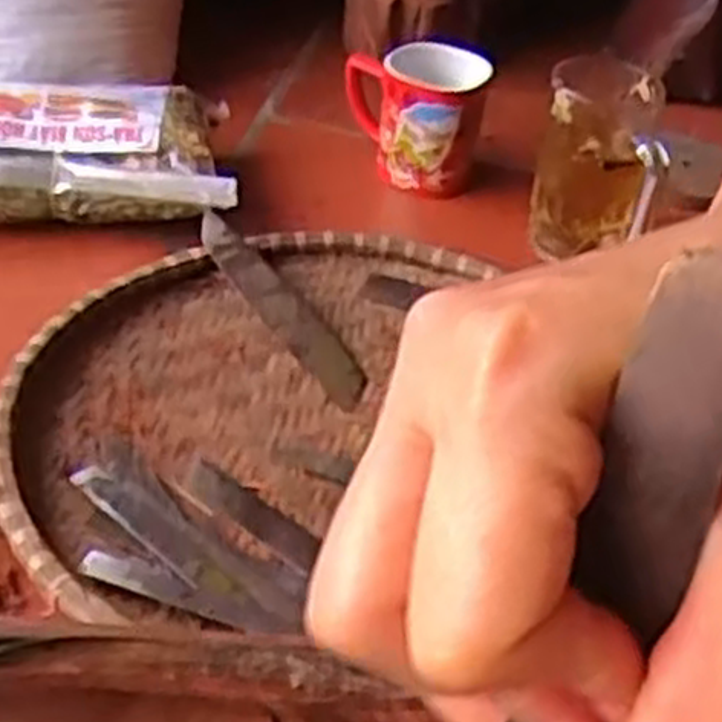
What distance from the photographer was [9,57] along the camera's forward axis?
0.84 meters

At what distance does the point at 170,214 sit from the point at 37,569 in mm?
296

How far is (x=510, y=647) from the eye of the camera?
0.535ft

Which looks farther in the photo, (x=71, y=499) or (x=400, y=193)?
(x=400, y=193)

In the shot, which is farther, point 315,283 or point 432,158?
point 432,158

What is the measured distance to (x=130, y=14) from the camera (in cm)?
93.7

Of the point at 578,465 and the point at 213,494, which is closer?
the point at 578,465

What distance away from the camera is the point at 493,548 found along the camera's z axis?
0.16 metres

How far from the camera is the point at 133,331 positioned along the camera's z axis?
2.251 feet

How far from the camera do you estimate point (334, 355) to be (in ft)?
2.24

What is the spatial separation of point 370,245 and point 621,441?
580 mm

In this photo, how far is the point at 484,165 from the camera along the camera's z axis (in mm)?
907

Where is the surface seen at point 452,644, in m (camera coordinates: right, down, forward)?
(0.013, 0.039, 0.164)

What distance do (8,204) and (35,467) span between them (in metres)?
0.23

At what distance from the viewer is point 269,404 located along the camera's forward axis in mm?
655

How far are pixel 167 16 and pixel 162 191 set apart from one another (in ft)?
0.95

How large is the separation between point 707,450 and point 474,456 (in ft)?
0.11

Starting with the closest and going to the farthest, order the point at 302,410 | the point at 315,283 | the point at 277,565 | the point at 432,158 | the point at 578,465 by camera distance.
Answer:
the point at 578,465
the point at 277,565
the point at 302,410
the point at 315,283
the point at 432,158

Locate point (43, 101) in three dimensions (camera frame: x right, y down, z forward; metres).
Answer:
(-0.204, -0.169, 0.767)

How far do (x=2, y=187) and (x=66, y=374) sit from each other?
6.62 inches

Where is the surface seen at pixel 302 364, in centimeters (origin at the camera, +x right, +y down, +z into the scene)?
(-3.3, 0.1, 68.0)

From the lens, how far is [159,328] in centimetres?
69.5

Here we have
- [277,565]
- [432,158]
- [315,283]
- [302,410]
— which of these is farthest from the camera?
[432,158]
